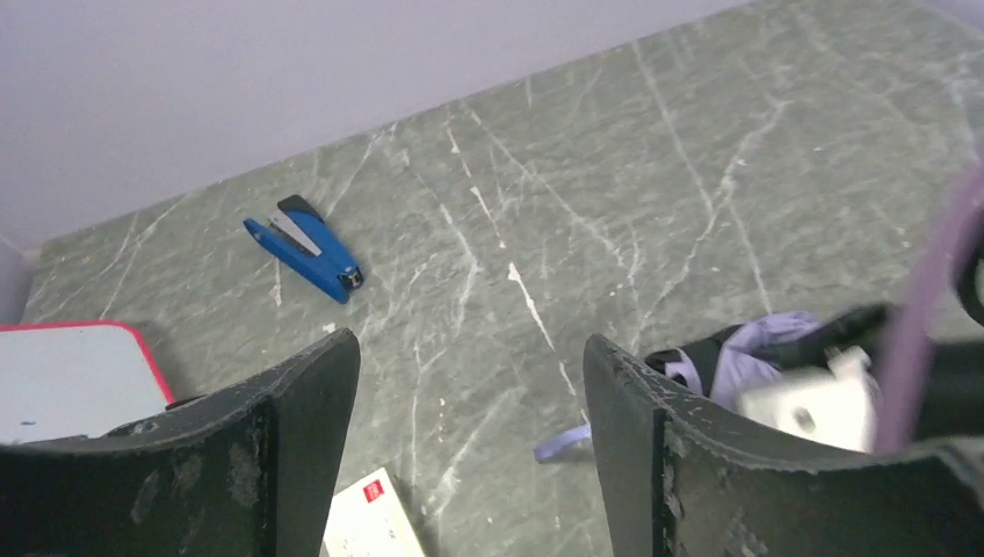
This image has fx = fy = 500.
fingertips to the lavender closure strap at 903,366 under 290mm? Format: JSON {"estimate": true}
